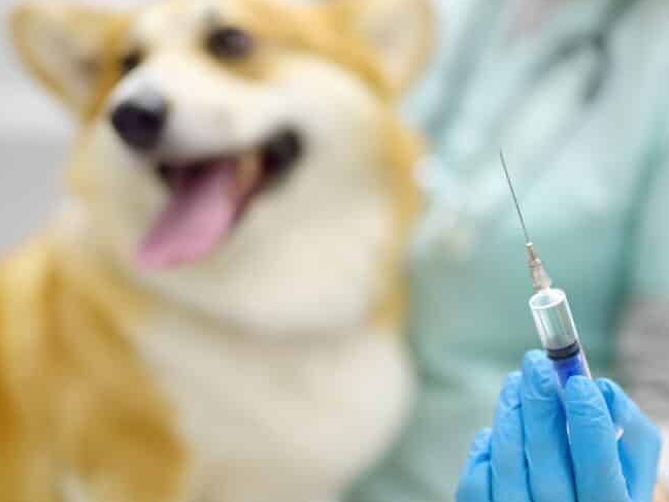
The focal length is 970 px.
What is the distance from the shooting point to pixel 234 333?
2.46ft

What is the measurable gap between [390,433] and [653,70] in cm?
36

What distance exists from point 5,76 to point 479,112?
109 centimetres

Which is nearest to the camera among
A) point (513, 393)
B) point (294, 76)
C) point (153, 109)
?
point (513, 393)

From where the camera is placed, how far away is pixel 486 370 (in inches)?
31.5

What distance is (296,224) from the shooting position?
76cm

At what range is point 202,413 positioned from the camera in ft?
2.34

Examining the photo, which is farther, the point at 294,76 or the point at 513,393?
the point at 294,76

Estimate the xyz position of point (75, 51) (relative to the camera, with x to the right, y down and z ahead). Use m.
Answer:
(-0.20, -0.16, 0.76)

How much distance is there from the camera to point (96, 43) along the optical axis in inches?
29.6

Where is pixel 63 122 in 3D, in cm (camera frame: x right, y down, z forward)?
(-48, -23, 175)

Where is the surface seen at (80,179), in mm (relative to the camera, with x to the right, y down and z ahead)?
(-193, -54, 745)

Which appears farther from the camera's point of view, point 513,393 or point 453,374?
point 453,374

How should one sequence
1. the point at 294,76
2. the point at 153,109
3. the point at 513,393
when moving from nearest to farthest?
the point at 513,393 → the point at 153,109 → the point at 294,76

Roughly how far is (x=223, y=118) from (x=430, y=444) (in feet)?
1.10

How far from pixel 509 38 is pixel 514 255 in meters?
0.24

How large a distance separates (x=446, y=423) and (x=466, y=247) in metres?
0.15

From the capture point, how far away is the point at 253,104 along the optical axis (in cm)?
71

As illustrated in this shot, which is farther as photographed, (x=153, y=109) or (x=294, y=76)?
(x=294, y=76)

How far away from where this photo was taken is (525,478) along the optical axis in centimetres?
41

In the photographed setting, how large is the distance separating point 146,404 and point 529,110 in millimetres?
385

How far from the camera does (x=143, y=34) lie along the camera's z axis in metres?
0.73

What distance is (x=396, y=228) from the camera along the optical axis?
803mm
